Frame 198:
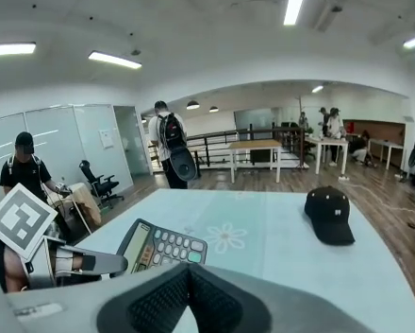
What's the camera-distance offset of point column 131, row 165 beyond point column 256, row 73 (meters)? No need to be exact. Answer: 1.3
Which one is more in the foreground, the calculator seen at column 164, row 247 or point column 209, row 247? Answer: calculator seen at column 164, row 247
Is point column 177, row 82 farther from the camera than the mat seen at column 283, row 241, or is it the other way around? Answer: point column 177, row 82
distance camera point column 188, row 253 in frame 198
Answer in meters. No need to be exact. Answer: 0.2
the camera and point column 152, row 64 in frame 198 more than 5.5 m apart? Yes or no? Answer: No
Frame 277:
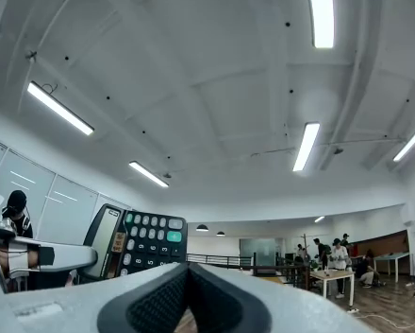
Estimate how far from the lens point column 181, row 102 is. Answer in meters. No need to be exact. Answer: 2.6
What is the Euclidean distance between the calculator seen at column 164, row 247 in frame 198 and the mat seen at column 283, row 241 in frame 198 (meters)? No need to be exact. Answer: 0.4
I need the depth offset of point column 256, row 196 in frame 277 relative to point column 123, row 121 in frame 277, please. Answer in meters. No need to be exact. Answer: 1.2
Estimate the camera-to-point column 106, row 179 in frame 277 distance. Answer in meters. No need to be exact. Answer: 3.1
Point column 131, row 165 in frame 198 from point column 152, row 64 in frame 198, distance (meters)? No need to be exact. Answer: 3.3
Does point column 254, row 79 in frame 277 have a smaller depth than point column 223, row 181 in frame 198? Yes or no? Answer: Yes
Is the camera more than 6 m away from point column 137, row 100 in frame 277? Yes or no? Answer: No
